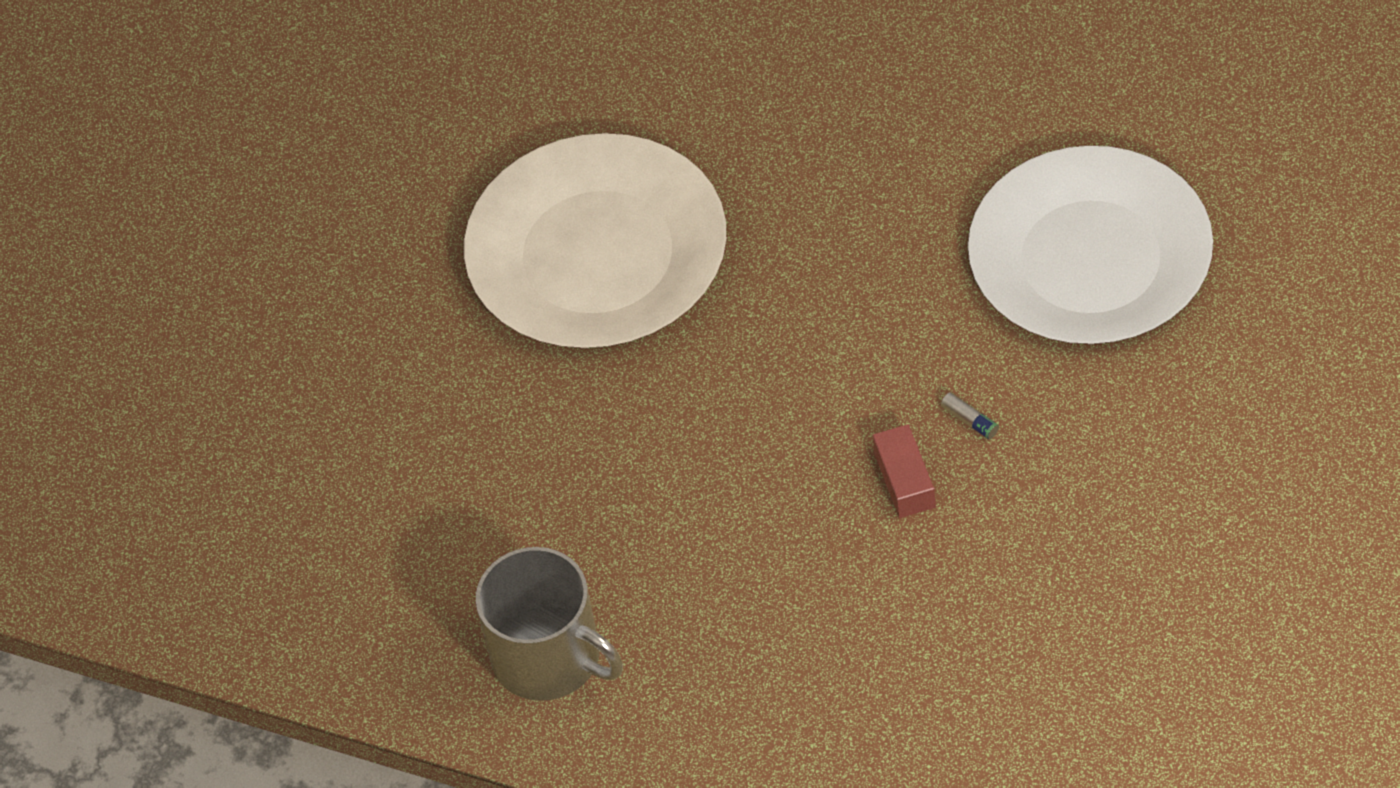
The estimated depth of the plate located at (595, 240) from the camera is 369 cm.
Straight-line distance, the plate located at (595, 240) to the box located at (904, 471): 36 cm.
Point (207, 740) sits 441 cm from the camera.
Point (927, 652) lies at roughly 345 cm from the camera.
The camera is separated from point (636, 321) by 363 cm.
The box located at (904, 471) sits 351 cm from the camera.
